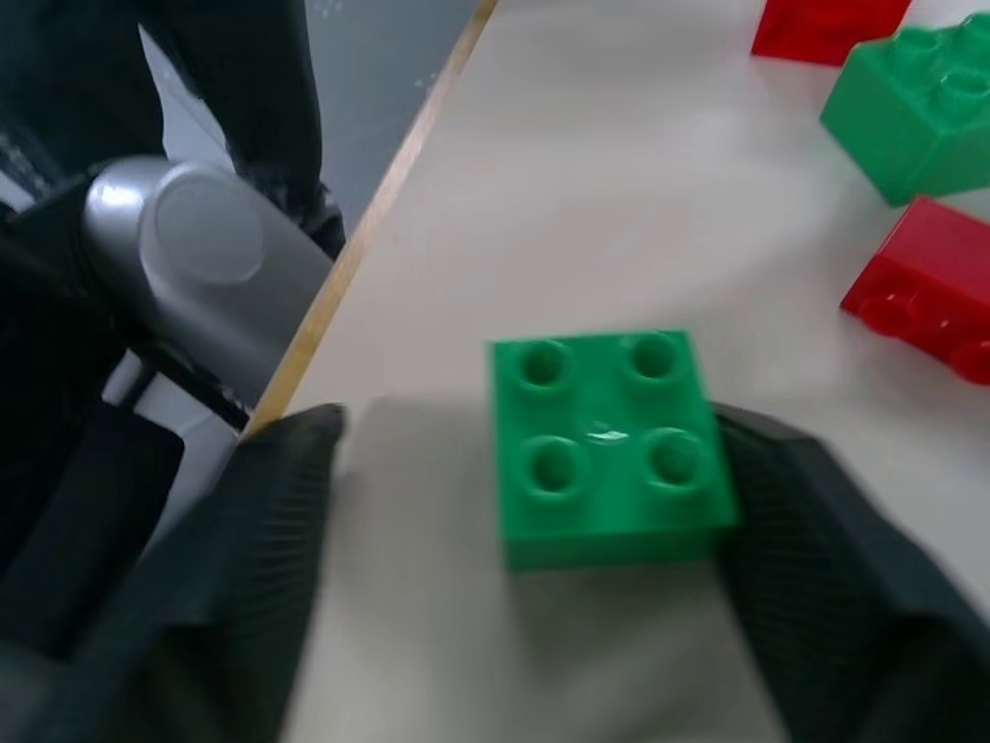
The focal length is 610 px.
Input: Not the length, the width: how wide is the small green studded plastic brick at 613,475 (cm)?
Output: 2.9cm
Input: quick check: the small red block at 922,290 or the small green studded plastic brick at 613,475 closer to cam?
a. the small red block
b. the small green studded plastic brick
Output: b. the small green studded plastic brick
